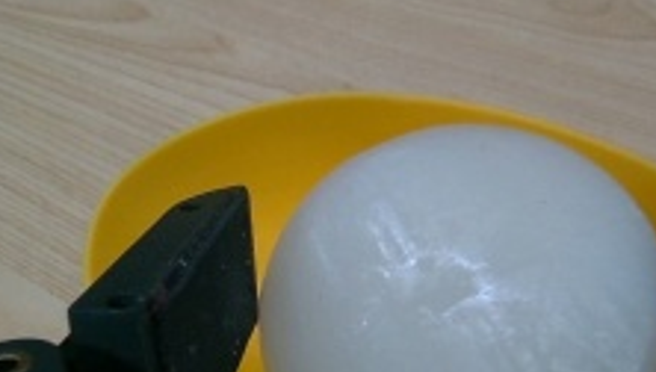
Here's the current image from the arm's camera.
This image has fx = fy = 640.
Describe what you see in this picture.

A shiny, whitish rounded object sits in a yellow dish on a light wood-grain surface, with a dark gripper finger beside it.

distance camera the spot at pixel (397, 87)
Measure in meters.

0.199 m

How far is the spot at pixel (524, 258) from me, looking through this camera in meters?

0.072 m

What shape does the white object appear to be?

Round, like a ball.

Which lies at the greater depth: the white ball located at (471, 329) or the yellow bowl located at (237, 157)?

the yellow bowl

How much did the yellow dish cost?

Can't tell from the photo.

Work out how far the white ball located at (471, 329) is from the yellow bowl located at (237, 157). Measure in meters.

0.074 m

